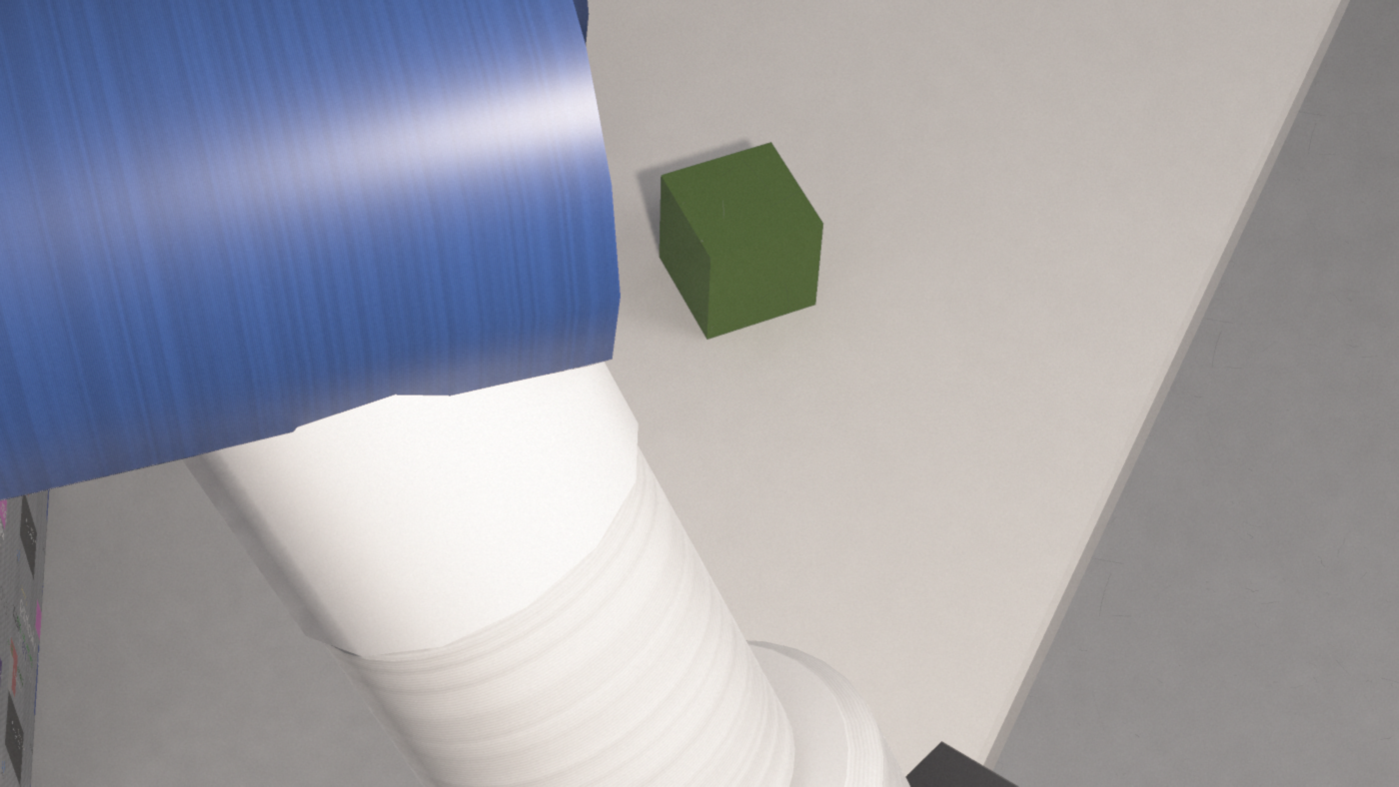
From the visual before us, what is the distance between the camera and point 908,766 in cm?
66.0

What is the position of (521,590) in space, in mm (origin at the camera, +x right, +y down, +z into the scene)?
(-26, 29, 367)

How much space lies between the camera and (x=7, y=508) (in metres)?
0.643

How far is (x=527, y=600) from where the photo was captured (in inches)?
14.49

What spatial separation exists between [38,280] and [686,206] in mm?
433

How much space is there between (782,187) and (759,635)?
139 mm

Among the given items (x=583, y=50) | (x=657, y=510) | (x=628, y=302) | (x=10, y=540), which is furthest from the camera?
(x=628, y=302)

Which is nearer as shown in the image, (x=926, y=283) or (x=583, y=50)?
(x=583, y=50)

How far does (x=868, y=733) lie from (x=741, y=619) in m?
0.257

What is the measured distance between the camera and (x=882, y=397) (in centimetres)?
73.9

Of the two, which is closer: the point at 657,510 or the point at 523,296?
the point at 523,296

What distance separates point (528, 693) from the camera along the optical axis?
37.9 centimetres

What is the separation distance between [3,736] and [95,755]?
0.139 feet

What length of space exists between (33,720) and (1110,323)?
0.331m

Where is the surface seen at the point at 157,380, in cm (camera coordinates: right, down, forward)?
(-6.9, -0.2, 32.3)

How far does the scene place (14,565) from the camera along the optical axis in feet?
2.123

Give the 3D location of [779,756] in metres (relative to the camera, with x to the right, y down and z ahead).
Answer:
(0.013, 0.060, 0.419)

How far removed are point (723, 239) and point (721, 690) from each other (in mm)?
338

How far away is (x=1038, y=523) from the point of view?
71.1cm

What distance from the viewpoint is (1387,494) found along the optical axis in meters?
1.649

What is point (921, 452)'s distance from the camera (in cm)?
72.6

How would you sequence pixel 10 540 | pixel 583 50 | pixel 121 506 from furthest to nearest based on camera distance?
pixel 121 506 > pixel 10 540 > pixel 583 50

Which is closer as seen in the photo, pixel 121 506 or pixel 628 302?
pixel 121 506
